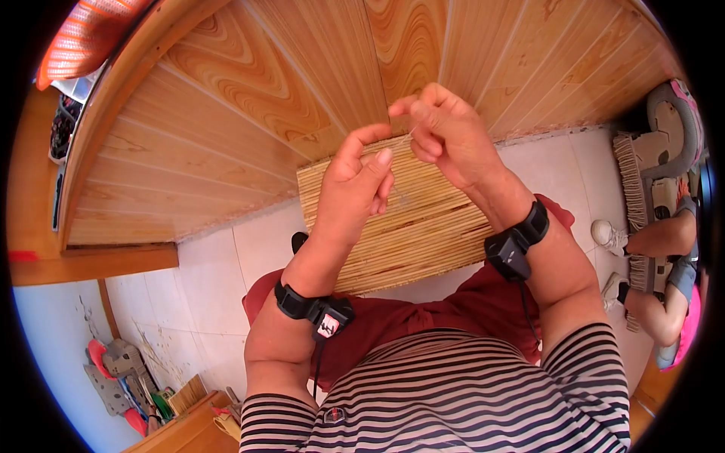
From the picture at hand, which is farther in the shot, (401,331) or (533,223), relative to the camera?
(401,331)

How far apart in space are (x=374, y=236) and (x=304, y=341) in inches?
11.10

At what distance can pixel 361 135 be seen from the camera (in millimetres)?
228

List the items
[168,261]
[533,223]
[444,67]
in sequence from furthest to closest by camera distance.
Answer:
[168,261]
[444,67]
[533,223]

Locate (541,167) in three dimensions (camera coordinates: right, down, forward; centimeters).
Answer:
(67.6, -18.4, 66.4)

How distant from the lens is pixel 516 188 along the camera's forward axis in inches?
7.87

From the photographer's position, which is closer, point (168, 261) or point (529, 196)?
point (529, 196)

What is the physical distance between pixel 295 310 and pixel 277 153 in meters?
0.350

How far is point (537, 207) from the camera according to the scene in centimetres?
20.0

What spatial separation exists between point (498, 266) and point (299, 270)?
0.211m

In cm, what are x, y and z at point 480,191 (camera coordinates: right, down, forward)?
(12.3, -2.6, 21.8)

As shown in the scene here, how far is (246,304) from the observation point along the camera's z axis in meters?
0.359

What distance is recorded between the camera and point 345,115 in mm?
365

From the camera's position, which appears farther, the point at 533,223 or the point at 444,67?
the point at 444,67

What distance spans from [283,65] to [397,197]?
1.182 ft

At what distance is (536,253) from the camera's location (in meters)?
0.206

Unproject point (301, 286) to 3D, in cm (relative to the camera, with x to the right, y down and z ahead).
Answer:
(-6.7, 7.8, 24.4)

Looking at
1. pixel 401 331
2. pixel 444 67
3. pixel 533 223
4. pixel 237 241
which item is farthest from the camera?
pixel 237 241

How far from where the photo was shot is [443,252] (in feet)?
1.545

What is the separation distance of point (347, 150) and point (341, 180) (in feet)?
0.105

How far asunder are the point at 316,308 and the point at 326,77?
28.6cm

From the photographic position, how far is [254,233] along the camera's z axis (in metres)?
0.875

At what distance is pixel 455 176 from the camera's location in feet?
0.757
